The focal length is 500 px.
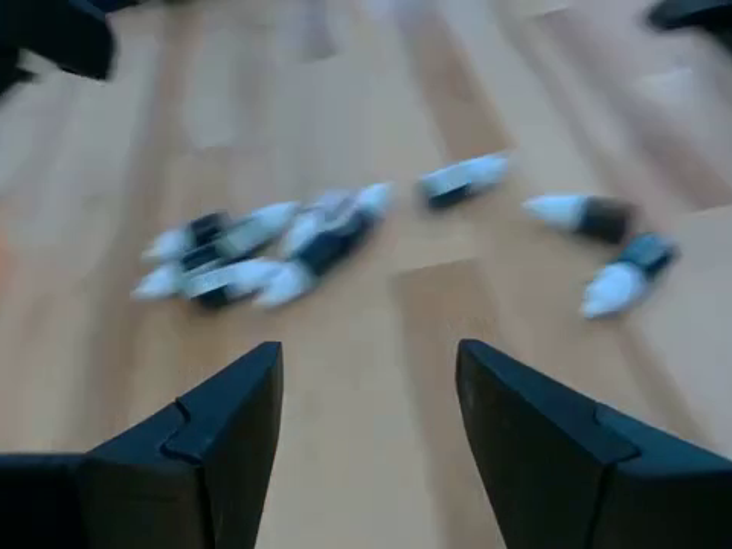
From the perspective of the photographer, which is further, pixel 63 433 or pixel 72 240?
pixel 72 240

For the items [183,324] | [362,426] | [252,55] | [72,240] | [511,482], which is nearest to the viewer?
[511,482]

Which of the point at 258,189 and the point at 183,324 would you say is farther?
the point at 258,189

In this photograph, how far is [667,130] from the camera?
11.50 inches

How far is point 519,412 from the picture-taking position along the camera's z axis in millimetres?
79

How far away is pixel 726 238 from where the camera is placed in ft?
0.799

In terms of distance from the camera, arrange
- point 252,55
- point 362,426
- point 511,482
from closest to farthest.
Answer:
point 511,482 → point 362,426 → point 252,55

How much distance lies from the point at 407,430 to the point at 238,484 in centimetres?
14.6

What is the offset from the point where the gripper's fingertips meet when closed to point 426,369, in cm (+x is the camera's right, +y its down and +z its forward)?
(2.5, 2.3, 11.5)

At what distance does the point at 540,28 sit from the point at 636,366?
27.5 centimetres

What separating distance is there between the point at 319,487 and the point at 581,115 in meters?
0.262

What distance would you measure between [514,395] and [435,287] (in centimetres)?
17.1

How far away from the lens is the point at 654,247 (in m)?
0.226

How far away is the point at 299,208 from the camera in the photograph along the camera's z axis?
0.982 feet

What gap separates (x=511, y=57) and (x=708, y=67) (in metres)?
0.117

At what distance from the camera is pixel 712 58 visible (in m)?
0.323

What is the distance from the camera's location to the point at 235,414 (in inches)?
2.75

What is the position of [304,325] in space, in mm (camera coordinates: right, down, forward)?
(-32, 26, 248)

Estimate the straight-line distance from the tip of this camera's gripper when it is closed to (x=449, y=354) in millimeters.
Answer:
124

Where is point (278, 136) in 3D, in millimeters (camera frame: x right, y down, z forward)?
(-62, -98, 346)

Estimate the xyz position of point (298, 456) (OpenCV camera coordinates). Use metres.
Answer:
(-0.029, 0.078, 0.209)

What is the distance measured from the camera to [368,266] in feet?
0.869

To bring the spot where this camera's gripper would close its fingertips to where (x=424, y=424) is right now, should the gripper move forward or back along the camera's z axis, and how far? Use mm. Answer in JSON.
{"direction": "forward", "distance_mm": 100}

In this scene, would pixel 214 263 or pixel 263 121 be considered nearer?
pixel 214 263

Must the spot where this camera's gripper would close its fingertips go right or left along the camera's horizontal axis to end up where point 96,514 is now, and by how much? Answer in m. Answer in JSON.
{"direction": "left", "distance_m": 0.022}

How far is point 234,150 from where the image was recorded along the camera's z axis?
13.60 inches

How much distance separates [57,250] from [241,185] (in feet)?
0.427
